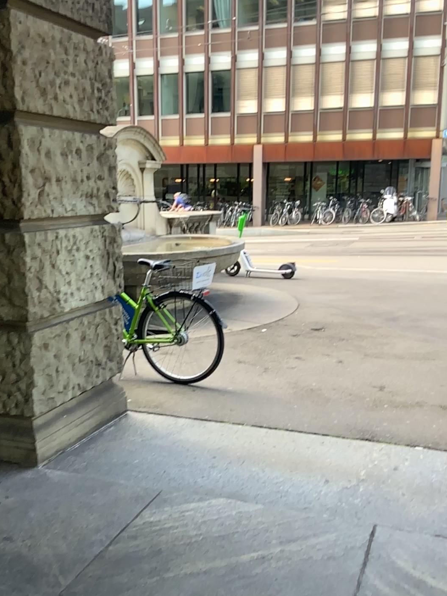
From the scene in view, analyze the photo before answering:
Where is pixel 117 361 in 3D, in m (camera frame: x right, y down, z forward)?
(-0.65, 0.40, 4.14)

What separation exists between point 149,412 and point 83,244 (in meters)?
1.23

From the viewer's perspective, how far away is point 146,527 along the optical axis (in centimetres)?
279

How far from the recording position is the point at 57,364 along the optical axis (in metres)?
3.66

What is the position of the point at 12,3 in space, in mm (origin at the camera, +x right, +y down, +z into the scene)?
(-980, -1374, 3162)

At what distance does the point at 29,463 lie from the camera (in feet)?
11.3

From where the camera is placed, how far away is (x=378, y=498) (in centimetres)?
309

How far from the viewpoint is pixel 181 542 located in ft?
8.76

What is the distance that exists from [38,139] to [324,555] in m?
2.37

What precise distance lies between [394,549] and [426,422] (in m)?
1.61

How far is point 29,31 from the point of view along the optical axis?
3.26 meters

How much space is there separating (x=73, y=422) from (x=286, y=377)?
179 centimetres

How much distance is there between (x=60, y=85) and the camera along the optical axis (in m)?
3.50

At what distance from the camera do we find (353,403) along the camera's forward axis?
4.48 m

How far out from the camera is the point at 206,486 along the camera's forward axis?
10.5 ft

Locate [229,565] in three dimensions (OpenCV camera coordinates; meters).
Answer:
(0.02, 1.01, 2.52)
